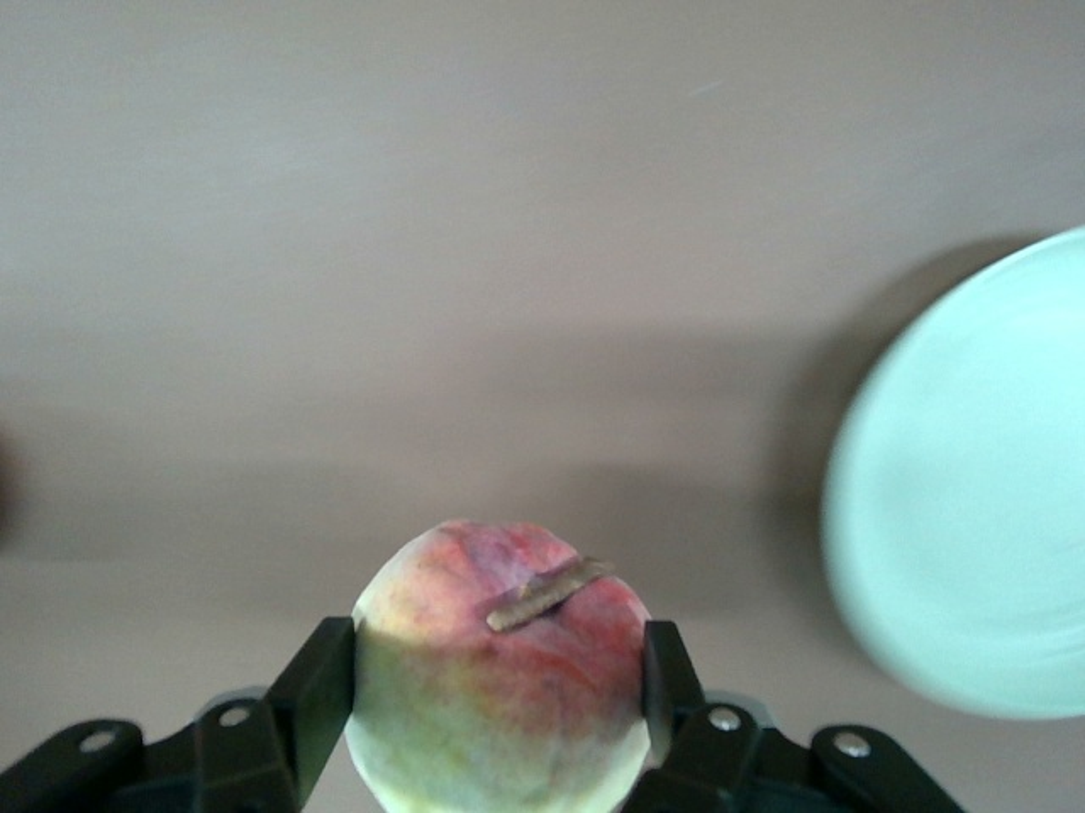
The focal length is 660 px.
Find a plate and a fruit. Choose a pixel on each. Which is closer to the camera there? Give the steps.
Plate: at (955, 498), depth ≈ 30.3 cm
Fruit: at (477, 718), depth ≈ 13.2 cm
Comparison: 13.2 < 30.3
Answer: fruit
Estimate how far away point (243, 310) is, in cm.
28.8
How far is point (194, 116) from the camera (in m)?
0.27
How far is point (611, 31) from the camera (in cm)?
26.6
